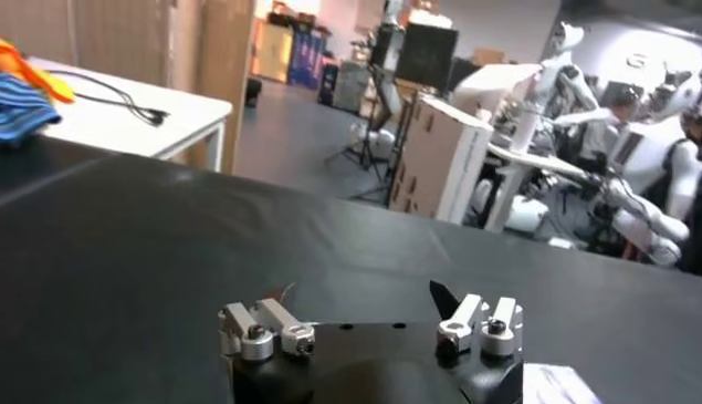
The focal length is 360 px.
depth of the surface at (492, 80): 256.6 centimeters
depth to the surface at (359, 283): 40.6 centimeters
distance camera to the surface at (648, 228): 173.2 centimeters
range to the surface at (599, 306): 48.5 centimeters
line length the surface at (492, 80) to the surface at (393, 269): 250.7 centimeters
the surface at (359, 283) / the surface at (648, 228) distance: 194.6 centimeters
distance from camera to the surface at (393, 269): 44.8 centimeters
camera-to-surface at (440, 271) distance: 46.9 centimeters
